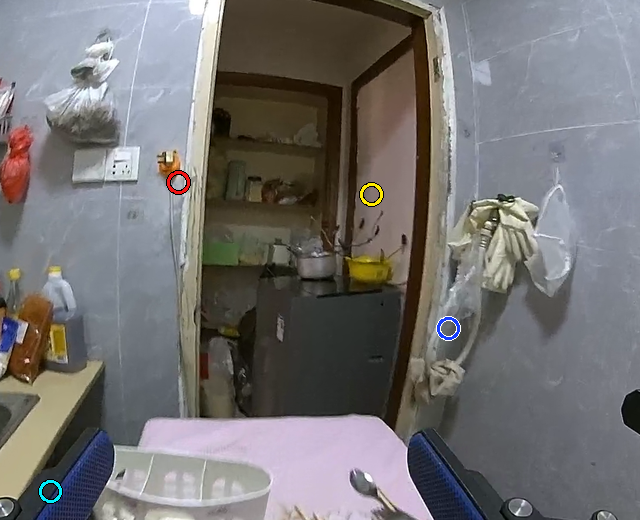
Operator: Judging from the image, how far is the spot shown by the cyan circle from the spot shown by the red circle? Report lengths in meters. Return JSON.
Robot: {"value_m": 0.86}
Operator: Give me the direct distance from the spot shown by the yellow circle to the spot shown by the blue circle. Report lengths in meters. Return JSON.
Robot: {"value_m": 1.02}
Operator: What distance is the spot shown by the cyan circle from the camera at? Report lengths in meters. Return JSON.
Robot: {"value_m": 0.05}
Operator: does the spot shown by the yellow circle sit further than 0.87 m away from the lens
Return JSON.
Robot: {"value": true}
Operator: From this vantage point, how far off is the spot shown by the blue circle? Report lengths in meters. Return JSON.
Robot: {"value_m": 1.07}
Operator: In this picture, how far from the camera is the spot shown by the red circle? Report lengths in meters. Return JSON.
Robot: {"value_m": 0.83}
